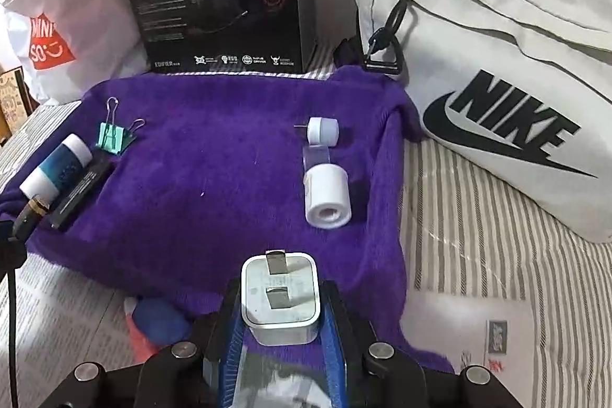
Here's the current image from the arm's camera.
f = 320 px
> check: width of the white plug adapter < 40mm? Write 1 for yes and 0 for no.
1
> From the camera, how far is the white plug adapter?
Somewhere near 105mm.
